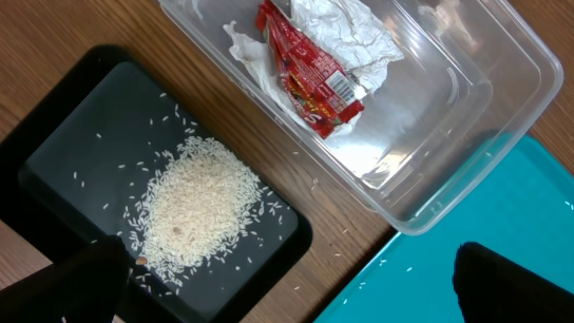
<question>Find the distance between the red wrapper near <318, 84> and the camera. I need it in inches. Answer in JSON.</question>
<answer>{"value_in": 12.4}</answer>
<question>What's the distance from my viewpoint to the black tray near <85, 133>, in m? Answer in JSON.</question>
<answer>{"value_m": 0.340}</answer>
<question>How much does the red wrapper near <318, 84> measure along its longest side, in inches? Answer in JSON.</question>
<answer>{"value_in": 5.2}</answer>
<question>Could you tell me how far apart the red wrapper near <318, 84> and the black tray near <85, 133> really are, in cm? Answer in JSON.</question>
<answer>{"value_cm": 23.5}</answer>
